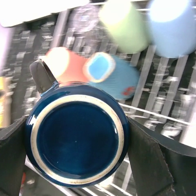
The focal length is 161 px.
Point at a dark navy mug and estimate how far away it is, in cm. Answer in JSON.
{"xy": [78, 138], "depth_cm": 12.0}
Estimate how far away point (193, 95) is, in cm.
30.2
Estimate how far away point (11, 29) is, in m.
0.700
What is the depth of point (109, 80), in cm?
27.2
